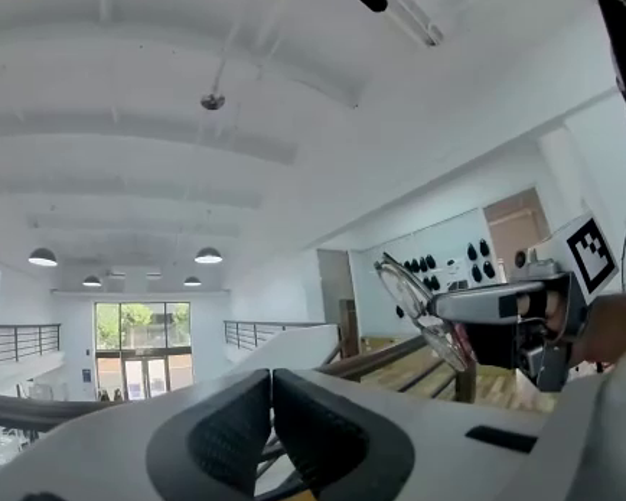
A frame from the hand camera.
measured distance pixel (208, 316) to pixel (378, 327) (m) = 4.93
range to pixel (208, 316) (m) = 6.06
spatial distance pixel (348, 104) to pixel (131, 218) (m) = 4.94
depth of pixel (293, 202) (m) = 3.77
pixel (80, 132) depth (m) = 1.66
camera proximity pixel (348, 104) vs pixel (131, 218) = pixel (348, 104)
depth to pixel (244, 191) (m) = 4.37
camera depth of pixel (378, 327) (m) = 4.40
